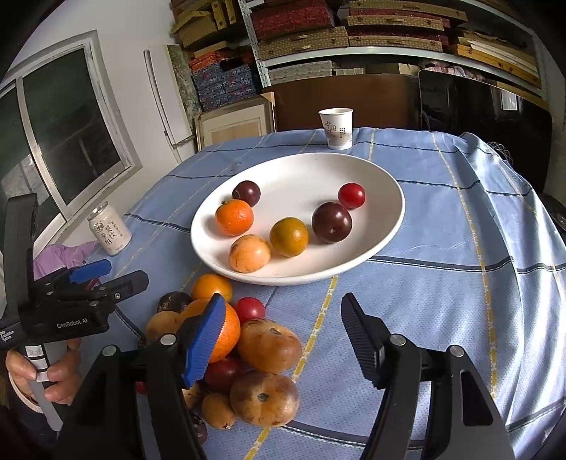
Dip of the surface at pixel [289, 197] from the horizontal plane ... 0 deg
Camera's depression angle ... 39 deg
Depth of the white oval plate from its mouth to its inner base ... 3.3 cm
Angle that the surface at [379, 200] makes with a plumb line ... 54 deg
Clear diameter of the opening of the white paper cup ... 5.8 cm
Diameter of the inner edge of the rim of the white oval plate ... 24.9 cm
